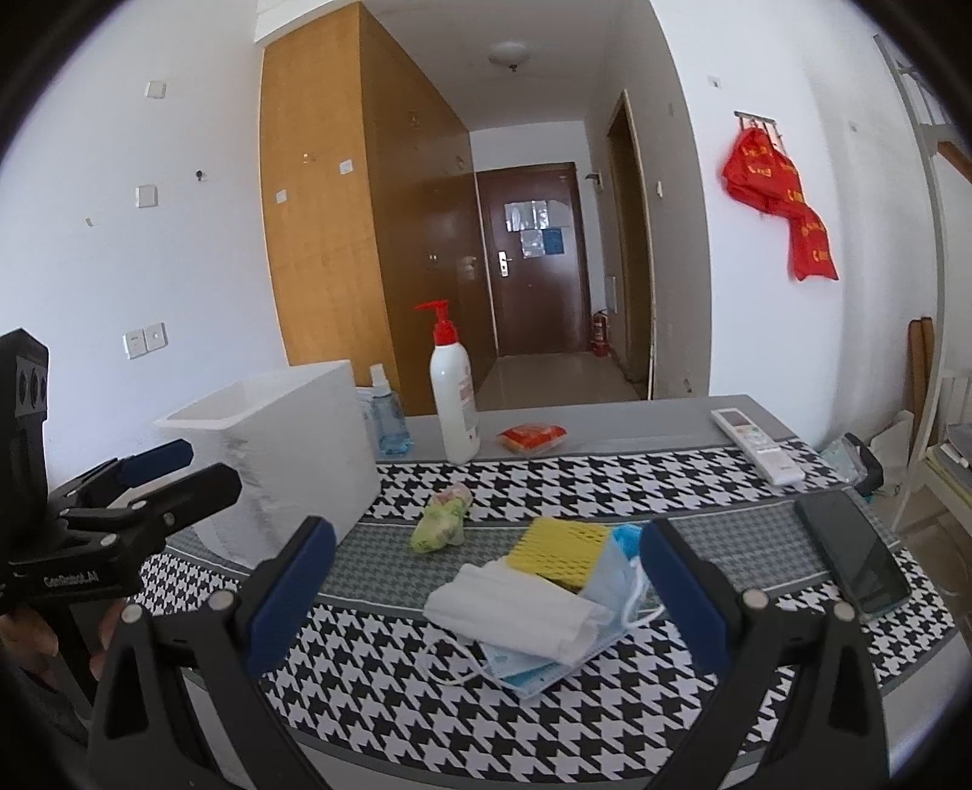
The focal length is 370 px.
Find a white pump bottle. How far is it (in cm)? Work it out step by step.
Pixel: (454, 401)
Opposite edges: (437, 301), (467, 462)
Span in pixels = sqrt((467 - 437)**2 + (462 - 301)**2) = 164 px
True span ~ 20.0 cm
Depth = focal length * true span / span in pixels = 370 * 20.0 / 164 = 45.1 cm
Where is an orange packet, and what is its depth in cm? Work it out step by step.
Pixel: (533, 438)
Opposite edges: (497, 439), (563, 439)
Span in pixels = 563 - 497 = 66 px
True span ~ 8.8 cm
Depth = focal length * true span / span in pixels = 370 * 8.8 / 66 = 49.3 cm
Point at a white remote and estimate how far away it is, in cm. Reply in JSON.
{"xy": [757, 447], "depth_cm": 35.2}
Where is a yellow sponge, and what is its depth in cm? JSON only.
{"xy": [562, 553], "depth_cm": 27.7}
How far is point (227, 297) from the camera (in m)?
1.211
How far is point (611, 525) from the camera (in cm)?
31.9
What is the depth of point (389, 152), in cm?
141.3
